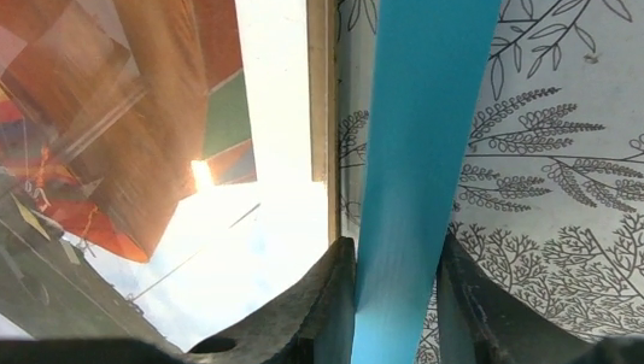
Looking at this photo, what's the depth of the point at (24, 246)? 20.1 centimetres, roughly.
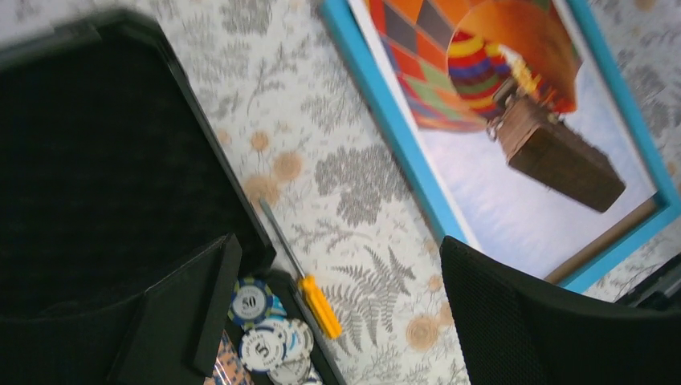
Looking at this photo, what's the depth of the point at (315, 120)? 37.5 centimetres, roughly.
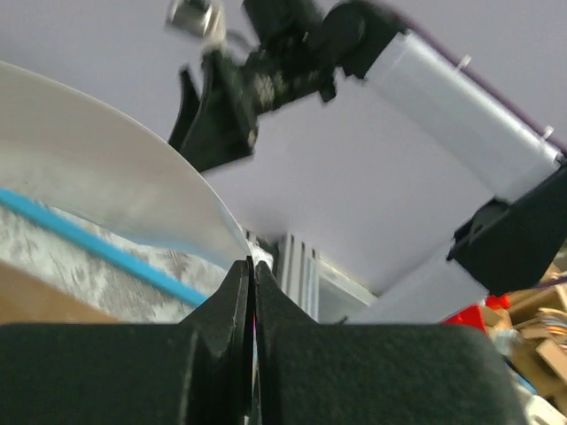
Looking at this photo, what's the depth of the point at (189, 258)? 60.8 centimetres, roughly.
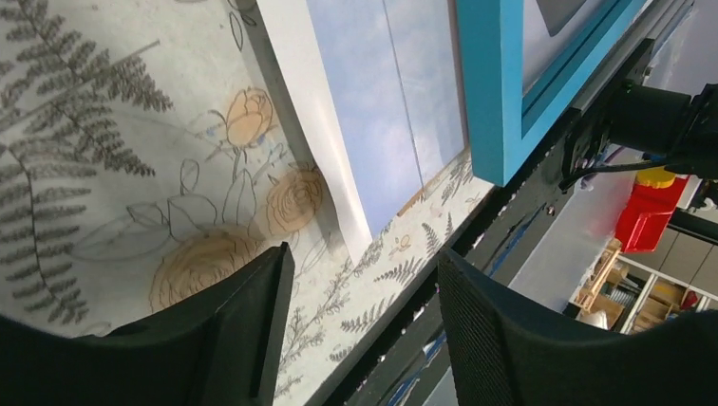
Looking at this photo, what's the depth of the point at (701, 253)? 376.4 centimetres, roughly.
